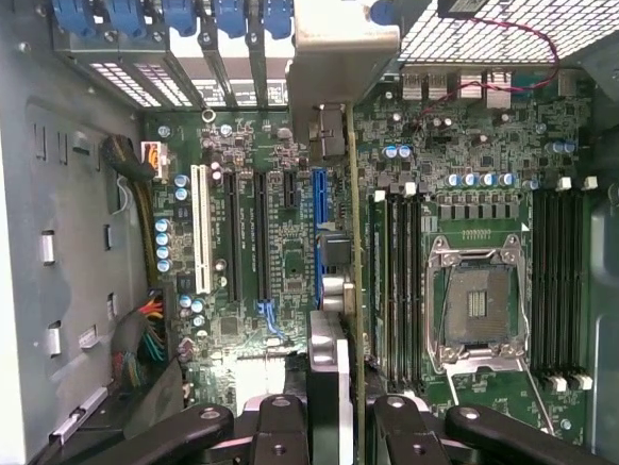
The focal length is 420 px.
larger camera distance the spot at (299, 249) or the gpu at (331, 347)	The spot at (299, 249)
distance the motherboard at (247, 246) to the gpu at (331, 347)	17.9 cm
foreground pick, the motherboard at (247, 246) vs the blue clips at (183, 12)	The blue clips
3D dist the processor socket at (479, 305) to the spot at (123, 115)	27.7 cm
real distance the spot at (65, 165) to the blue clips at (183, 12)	8.5 cm
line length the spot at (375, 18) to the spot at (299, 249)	16.3 cm
